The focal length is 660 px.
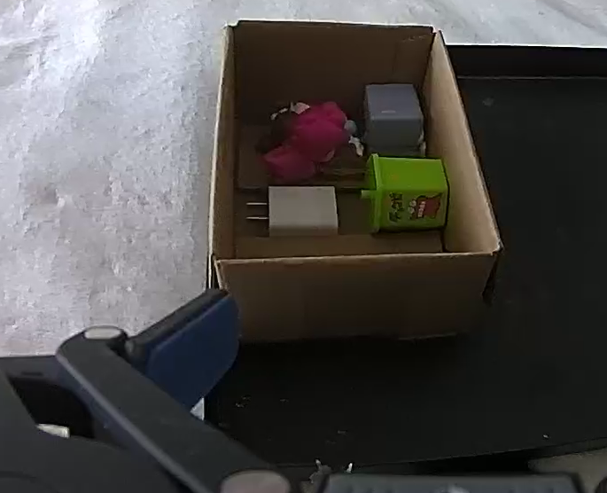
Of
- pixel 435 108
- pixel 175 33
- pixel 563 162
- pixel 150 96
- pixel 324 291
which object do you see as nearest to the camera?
pixel 324 291

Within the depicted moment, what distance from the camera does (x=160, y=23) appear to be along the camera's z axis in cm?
59.4

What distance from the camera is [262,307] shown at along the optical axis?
33.8cm

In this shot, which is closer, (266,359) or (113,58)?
(266,359)

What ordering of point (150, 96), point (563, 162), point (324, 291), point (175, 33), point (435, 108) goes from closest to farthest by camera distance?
1. point (324, 291)
2. point (435, 108)
3. point (563, 162)
4. point (150, 96)
5. point (175, 33)

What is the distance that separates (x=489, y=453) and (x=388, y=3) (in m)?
0.45

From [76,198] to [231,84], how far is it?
0.14 m

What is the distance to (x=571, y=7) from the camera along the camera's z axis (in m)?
0.60

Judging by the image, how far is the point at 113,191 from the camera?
17.90 inches

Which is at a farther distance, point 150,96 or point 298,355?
point 150,96

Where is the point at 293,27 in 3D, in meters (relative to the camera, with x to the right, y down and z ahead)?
(-0.009, -0.142, 0.414)

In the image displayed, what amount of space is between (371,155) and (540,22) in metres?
0.30

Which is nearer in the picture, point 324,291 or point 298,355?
point 324,291

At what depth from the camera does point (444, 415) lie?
0.36m

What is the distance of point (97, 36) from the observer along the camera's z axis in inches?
23.00

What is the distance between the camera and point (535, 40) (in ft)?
1.86

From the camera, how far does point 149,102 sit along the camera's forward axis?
518mm

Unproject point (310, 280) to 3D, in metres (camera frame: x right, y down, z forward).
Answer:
(0.003, 0.016, 0.319)

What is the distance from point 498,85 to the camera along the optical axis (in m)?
0.52

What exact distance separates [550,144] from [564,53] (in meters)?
0.09

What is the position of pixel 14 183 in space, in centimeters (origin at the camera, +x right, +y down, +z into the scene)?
(-21.8, -3.8, 45.9)

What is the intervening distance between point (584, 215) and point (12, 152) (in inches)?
17.12

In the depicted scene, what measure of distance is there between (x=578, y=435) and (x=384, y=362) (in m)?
0.12
